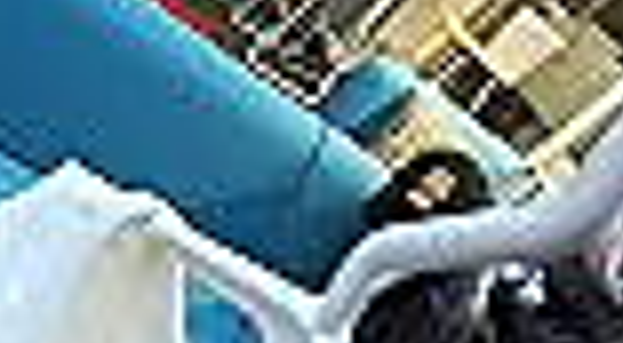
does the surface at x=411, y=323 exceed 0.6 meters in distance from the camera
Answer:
yes
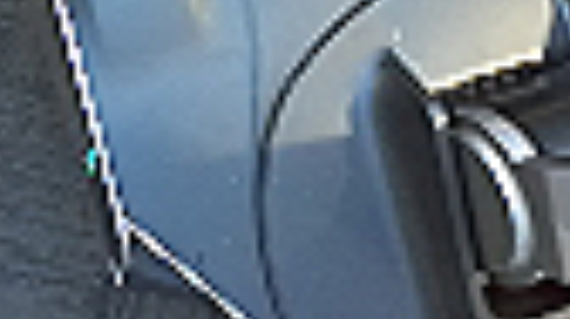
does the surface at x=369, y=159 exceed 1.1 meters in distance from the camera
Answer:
no
